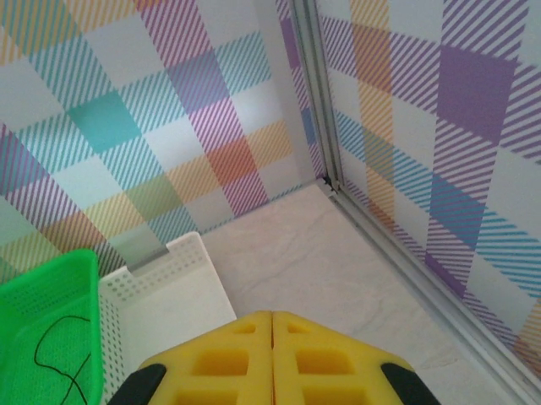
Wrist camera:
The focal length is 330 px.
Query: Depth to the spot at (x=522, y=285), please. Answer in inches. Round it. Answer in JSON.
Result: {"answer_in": 16}
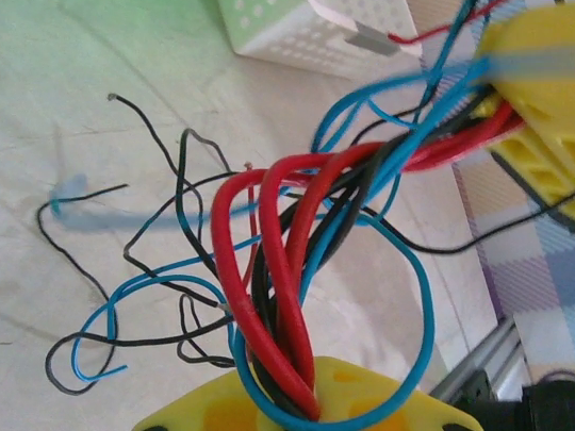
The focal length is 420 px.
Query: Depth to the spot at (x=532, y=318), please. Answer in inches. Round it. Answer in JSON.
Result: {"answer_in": 26}
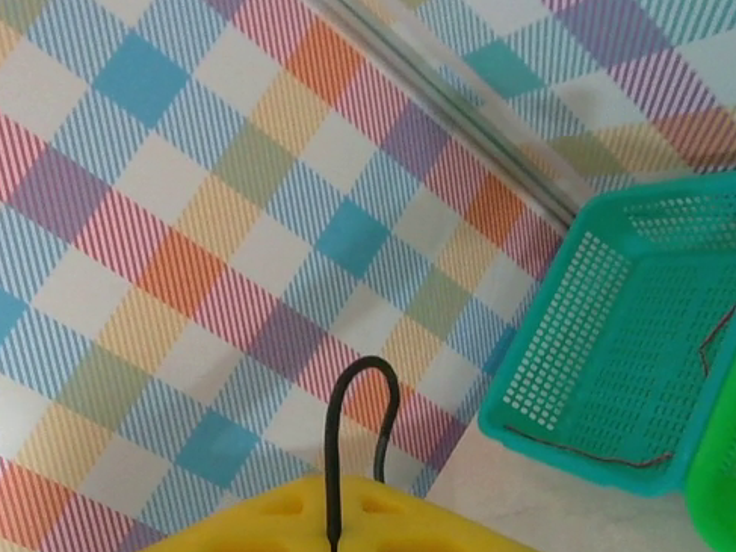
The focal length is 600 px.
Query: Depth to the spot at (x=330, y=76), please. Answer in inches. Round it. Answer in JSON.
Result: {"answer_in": 32}
